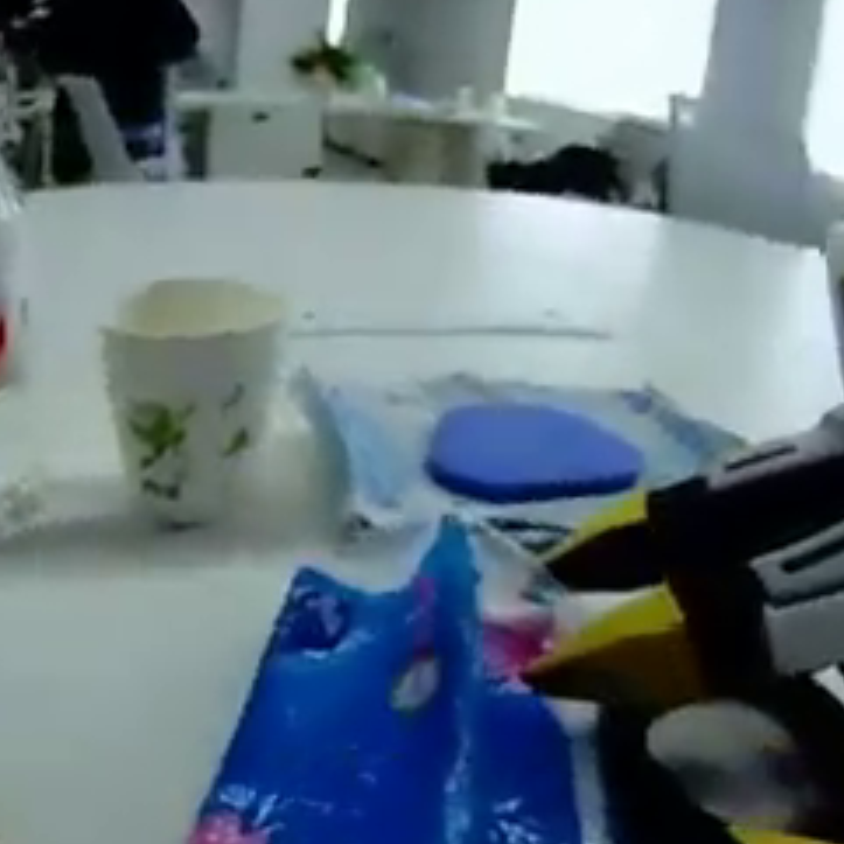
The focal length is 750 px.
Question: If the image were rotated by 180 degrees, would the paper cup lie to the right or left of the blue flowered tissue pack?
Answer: right

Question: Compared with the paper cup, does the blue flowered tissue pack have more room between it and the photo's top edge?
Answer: yes

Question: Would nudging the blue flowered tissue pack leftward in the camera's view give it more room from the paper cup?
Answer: no

